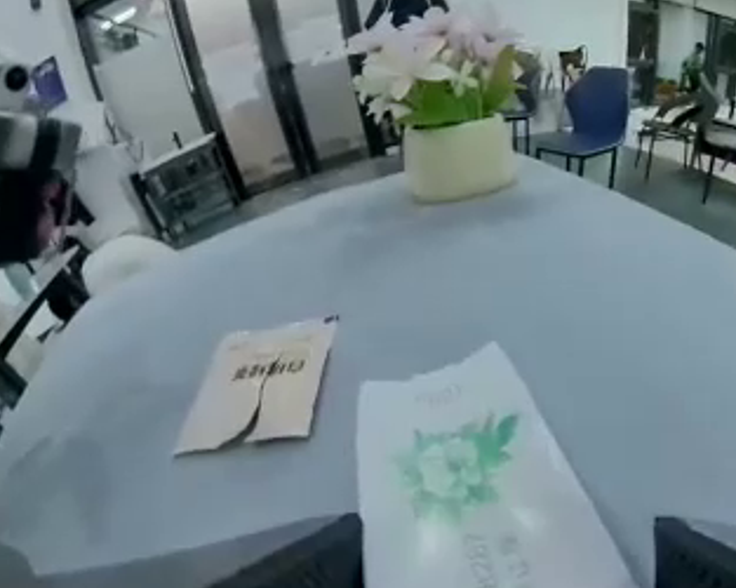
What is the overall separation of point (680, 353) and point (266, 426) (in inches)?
8.66

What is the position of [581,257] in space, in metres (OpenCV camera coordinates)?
(0.151, -0.031, 0.226)

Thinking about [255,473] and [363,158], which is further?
[363,158]

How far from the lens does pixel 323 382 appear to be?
0.203 metres

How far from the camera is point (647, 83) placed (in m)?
3.525

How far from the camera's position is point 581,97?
167.6 centimetres

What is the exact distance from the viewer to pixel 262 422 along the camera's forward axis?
0.624 feet

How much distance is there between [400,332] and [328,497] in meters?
0.105

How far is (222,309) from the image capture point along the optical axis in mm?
330

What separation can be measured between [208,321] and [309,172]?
408.3 cm

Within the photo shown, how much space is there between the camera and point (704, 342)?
128 millimetres

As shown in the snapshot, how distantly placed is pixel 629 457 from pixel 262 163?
4.363 metres

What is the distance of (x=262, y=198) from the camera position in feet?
13.133

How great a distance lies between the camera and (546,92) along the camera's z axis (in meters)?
3.136

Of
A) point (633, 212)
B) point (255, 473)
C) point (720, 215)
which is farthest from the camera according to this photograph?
point (720, 215)

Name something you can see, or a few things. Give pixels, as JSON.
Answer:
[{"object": "white packet", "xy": [471, 495]}]

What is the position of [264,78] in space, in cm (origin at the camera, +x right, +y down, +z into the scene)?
(-115.0, -214.3, 357.9)

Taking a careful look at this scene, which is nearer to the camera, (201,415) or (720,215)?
(201,415)
